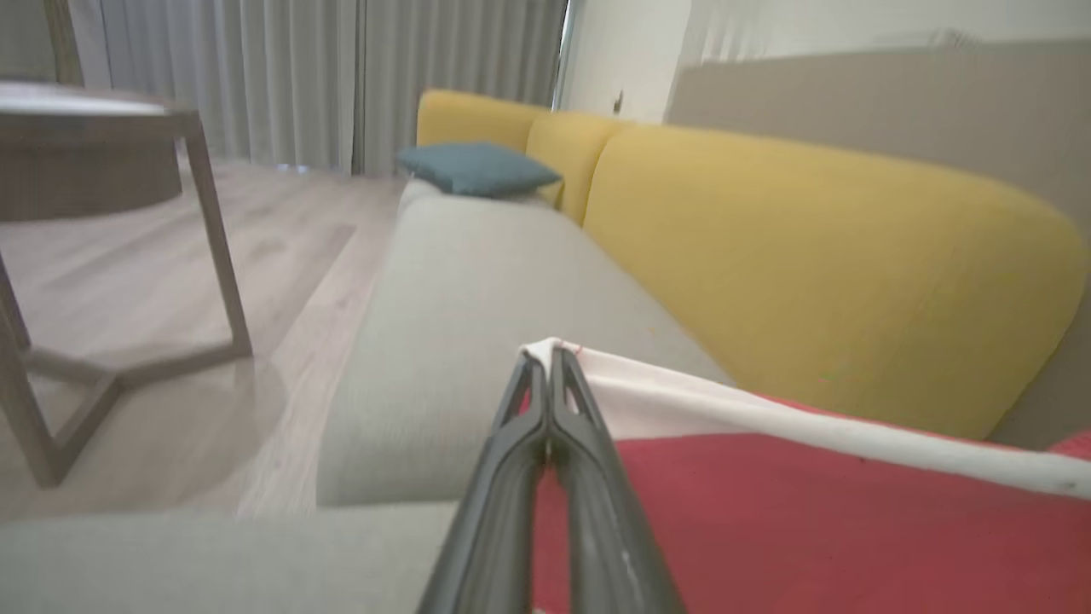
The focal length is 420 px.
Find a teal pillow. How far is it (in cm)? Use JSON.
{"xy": [475, 169], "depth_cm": 144.3}
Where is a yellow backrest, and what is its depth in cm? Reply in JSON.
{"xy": [869, 275], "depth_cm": 48.5}
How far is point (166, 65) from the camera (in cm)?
265.0
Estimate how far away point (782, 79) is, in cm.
104.4
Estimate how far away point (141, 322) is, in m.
1.062
